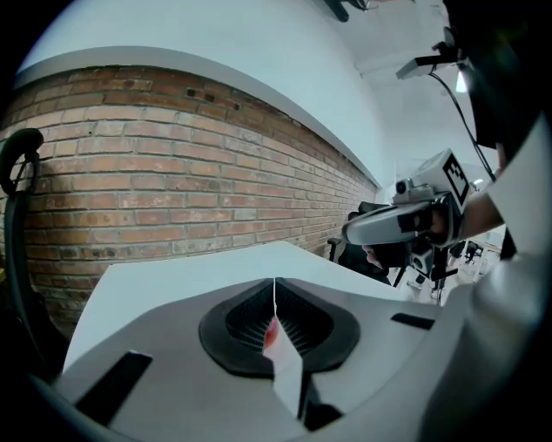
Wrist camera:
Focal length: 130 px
Q: How long would a straight line from the brick wall seen at 171,173 to the spot at 212,249 be? (in mm) Tell me briefly.
A: Straight line: 321 millimeters.
Q: Which has the larger depth value, the apple seen at 270,333 or the brick wall seen at 171,173? Tell me briefly.
A: The brick wall sits farther back.
Q: For the log: distance between the spot at 387,149 and the spot at 194,287? (in mm) Tell me briefly.
A: Estimated: 3530 millimeters.
Q: For this image, determine the depth of the spot at 192,194. (in mm) Tell me briefly.
A: The spot at 192,194 sits about 413 millimeters away.
Q: How far into the scene is the spot at 212,249, counting from the camera? (in mm) Tell me briefly.
A: Close to 493 millimeters.
Q: Going by depth from the camera, is the spot at 345,213 the nearer one relative to the spot at 241,151? Reply YES or NO.
A: NO.
